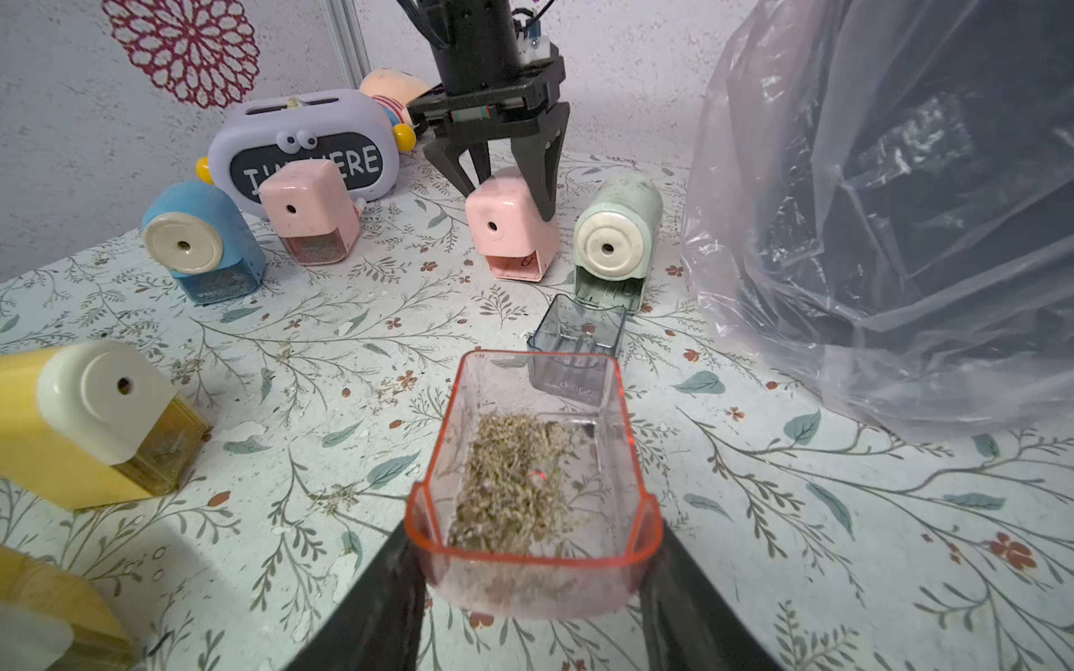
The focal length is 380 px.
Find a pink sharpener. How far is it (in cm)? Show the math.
Position in the image: (516, 241)
Opposite edges: (478, 186), (544, 272)
Span in pixels = √((544 - 478)² + (272 - 186)²) = 108 px
Actual span ≈ 8.8 cm
Distance from the camera = focal length · actual span / span in pixels = 380 · 8.8 / 108 = 31.0 cm
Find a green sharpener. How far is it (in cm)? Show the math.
Position in the image: (617, 227)
Opposite edges: (575, 229), (654, 247)
Span in pixels = √((654 - 575)² + (247 - 229)²) = 81 px
Actual span ≈ 5.6 cm
Distance from the camera = focal length · actual span / span in pixels = 380 · 5.6 / 81 = 26.3 cm
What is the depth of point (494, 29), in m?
0.237
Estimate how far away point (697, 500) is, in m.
0.204
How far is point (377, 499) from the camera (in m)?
0.212
